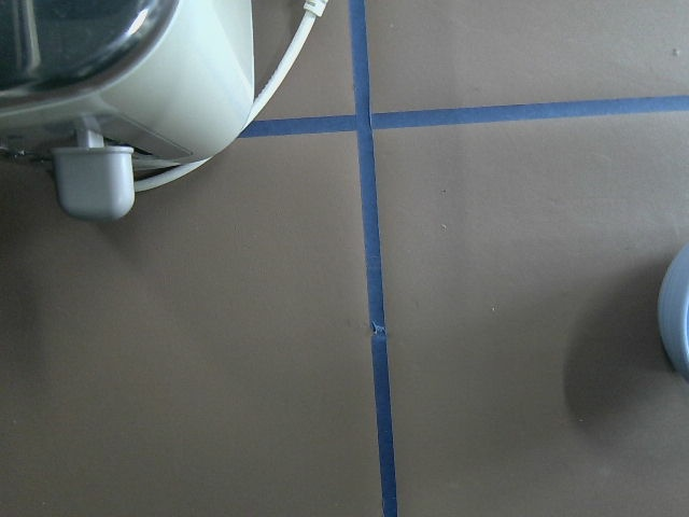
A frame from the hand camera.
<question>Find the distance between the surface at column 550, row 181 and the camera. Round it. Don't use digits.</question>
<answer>thirty-two centimetres</answer>
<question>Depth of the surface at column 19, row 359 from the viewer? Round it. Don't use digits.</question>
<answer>thirty-two centimetres</answer>
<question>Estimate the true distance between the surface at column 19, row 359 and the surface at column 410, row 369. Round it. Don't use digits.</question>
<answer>twenty-five centimetres</answer>
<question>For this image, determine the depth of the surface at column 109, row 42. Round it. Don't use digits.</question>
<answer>thirteen centimetres</answer>
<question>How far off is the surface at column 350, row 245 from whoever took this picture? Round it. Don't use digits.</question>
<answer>thirty-two centimetres</answer>
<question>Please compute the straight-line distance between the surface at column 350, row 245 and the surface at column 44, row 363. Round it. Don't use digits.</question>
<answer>twenty-one centimetres</answer>
